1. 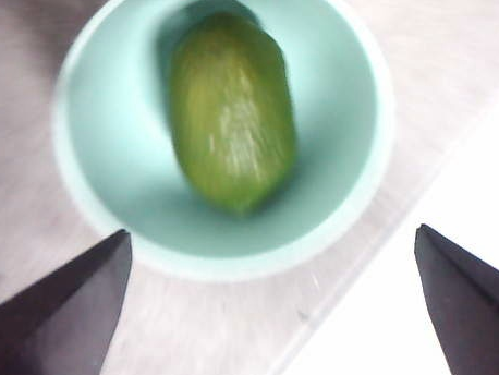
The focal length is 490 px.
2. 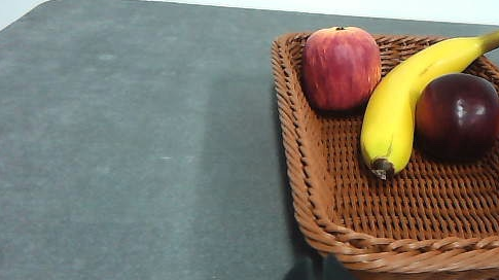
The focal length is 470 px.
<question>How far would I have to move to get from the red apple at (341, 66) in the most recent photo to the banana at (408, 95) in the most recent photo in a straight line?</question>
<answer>2.3 inches</answer>
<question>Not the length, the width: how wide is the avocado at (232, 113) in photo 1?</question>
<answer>roughly 1.9 inches</answer>
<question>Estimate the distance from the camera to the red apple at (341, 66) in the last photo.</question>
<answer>Its depth is about 14.8 inches.</answer>
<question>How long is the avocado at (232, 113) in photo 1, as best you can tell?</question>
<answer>Maybe 3.3 inches.</answer>
